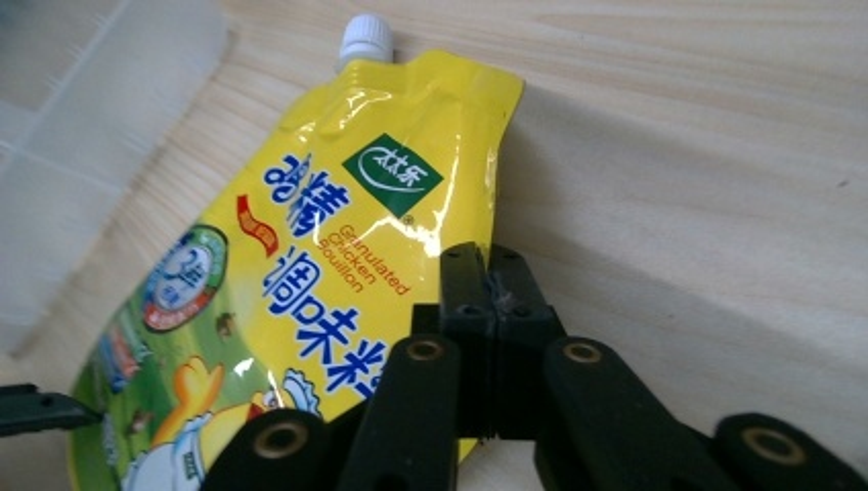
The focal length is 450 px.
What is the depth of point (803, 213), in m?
0.104
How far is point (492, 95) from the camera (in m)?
0.119
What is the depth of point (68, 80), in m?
0.186
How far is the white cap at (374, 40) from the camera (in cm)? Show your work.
True size ~ 1.9 cm
Edge pixels: (342, 40), (392, 40)
Size in the image = 392 - 342 = 50 px
Depth = focal length * true size / size in the image = 450 * 1.9 / 50 = 17.1 cm
